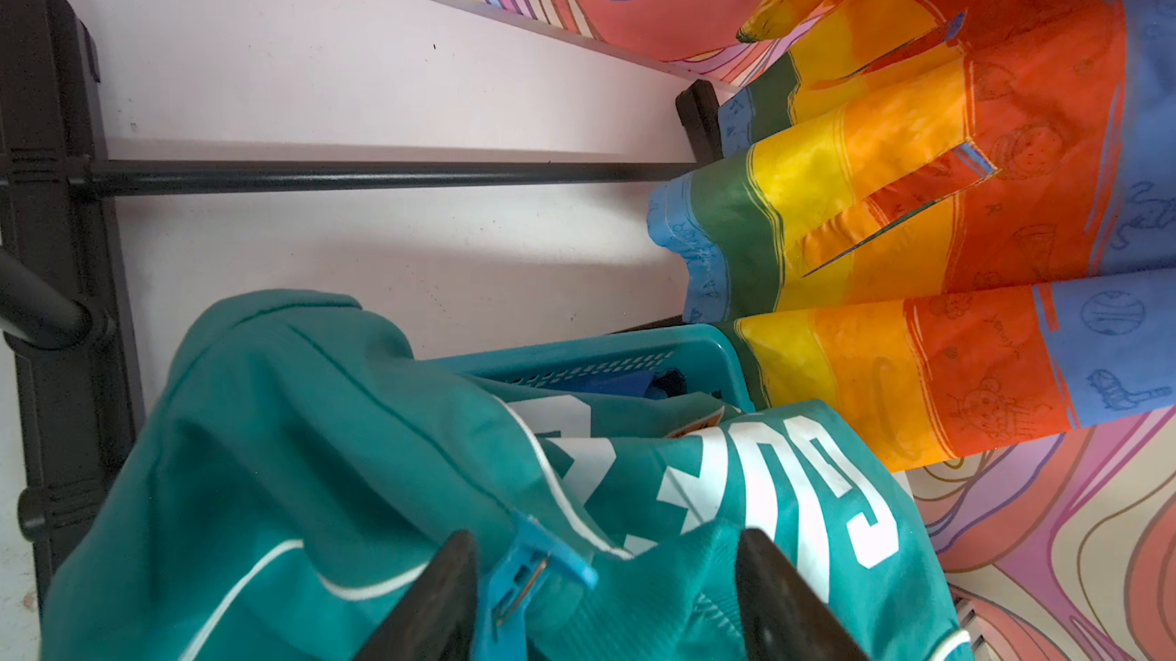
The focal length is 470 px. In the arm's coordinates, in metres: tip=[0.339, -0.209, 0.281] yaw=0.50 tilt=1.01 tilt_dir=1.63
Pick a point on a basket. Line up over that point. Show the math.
Basket: at (694, 349)
Going straight down, the gripper lands at: (376, 525)
Offset right in the picture ≈ 0.188 m
Offset up in the picture ≈ 0.114 m
Picture right, in the arm's axes = (cos(yaw), sin(yaw)) = (cos(0.50), sin(0.50)) = (0.878, 0.479)
Picture up, in the arm's axes = (-sin(yaw), cos(yaw)) = (-0.479, 0.878)
Move = offset right × picture right + offset up × picture up = 0.188 × (0.878, 0.479) + 0.114 × (-0.479, 0.878) = (0.110, 0.190) m
Goal = tip + move = (0.339, -0.209) + (0.110, 0.190) = (0.449, -0.019) m
Distance to move = √(0.110² + 0.190²) = 0.220 m
Lined up to begin with (within 0.02 m)? 0.220 ≥ 0.02, so no
